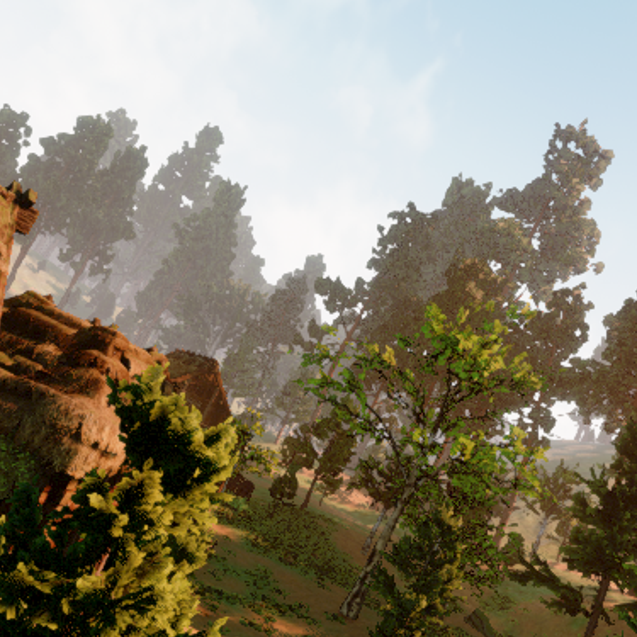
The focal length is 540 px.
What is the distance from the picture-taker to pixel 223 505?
1179 inches

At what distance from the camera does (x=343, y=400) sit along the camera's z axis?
39.8 meters

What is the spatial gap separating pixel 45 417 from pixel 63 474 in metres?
1.46

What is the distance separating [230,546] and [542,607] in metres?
21.6

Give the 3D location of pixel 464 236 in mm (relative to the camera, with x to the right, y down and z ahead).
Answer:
(19885, -10407, 73223)

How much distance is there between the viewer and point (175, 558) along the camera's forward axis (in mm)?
10418

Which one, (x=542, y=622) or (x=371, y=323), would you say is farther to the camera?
(x=371, y=323)

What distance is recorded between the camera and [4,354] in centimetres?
1507

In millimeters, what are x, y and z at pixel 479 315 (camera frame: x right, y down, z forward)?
(17850, -107, 58378)

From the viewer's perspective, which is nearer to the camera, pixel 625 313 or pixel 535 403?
pixel 625 313

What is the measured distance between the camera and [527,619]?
101ft

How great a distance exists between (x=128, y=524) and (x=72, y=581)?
546mm

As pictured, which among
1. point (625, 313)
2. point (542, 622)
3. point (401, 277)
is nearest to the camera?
point (542, 622)

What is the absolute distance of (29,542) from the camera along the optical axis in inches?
189

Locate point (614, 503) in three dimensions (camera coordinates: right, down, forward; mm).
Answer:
(13655, 8522, 22589)

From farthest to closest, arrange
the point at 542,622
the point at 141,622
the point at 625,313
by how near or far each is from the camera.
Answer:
the point at 625,313
the point at 542,622
the point at 141,622

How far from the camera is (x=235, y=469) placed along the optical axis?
26761mm

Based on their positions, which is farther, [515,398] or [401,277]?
[401,277]

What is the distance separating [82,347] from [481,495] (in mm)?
17111

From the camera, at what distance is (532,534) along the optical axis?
2491 inches

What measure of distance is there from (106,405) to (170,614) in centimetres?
1012

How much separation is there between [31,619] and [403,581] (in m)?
31.7

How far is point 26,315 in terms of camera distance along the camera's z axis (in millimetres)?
16123
